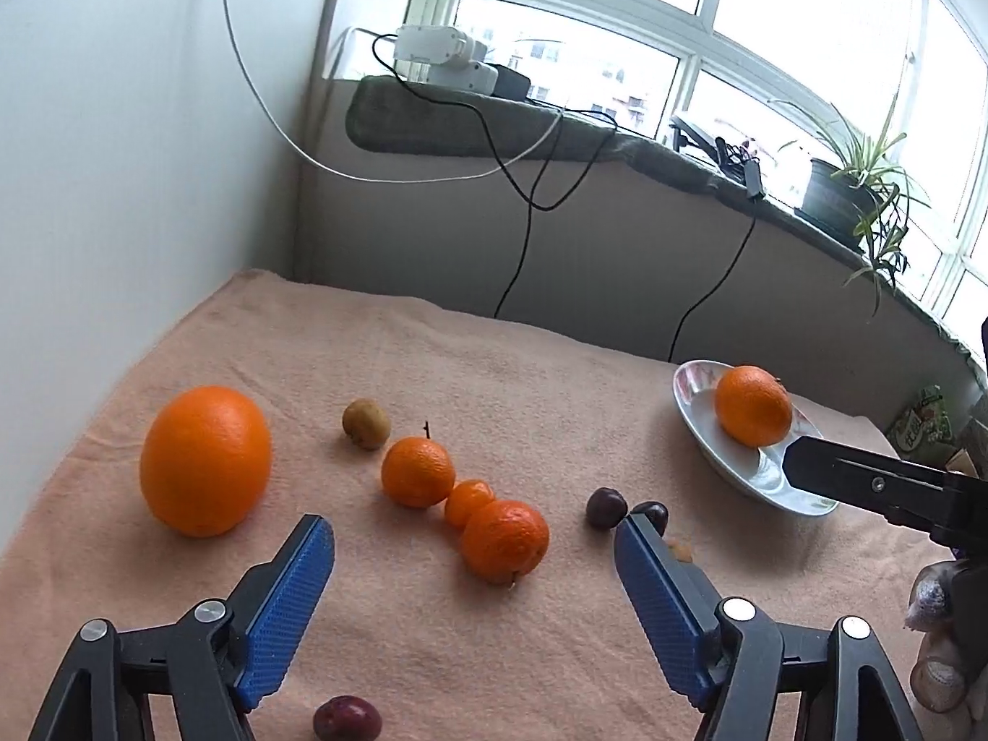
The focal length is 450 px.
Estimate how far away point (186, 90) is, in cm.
18.9
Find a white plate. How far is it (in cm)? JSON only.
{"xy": [754, 470], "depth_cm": 30.3}
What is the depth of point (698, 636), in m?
0.064
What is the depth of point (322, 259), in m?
0.509
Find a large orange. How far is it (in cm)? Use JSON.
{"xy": [203, 470], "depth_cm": 15.8}
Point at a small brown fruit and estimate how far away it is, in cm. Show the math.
Location: (364, 421)
Edges: (350, 438), (383, 409)
Size in pixels = √((383 − 350)² + (438 − 409)²) = 44 px
True size ≈ 2.5 cm
Distance = focal length × true size ÷ size in pixels = 450 × 2.5 ÷ 44 = 25.6 cm
